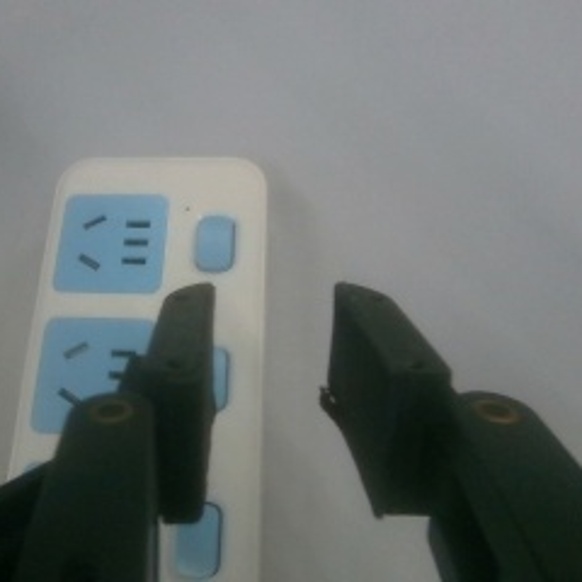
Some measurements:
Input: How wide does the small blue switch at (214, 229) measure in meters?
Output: Approximately 0.012 m.
